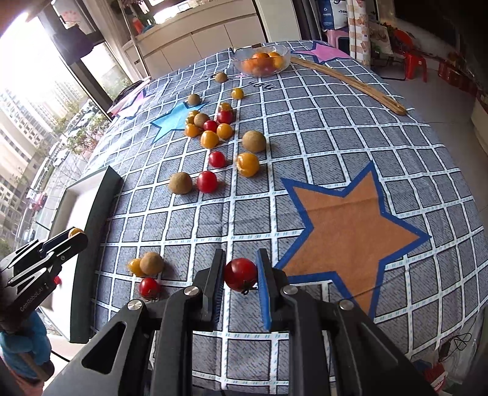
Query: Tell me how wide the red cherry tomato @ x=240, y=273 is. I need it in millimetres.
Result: About 20mm.
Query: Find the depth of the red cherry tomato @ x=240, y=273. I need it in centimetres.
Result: Around 9.8cm.
